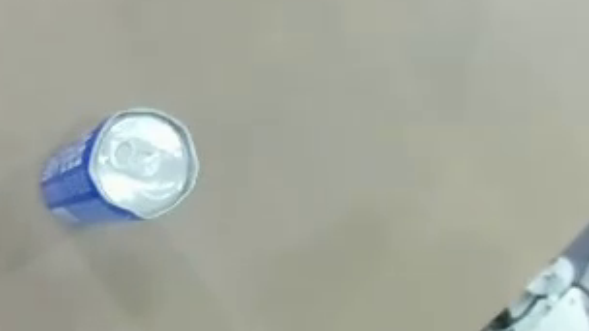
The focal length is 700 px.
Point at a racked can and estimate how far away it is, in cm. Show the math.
Location: (132, 169)
Endpoints: (92, 130), (149, 218)
Apparent span = √((149 - 92)² + (218 - 130)²) = 105 px
Physical span ≈ 4.7 cm
Depth = focal length · physical span / apparent span = 700 · 4.7 / 105 = 31.3 cm
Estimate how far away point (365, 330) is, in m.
0.53
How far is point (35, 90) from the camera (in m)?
0.43
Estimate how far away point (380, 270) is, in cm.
53.2
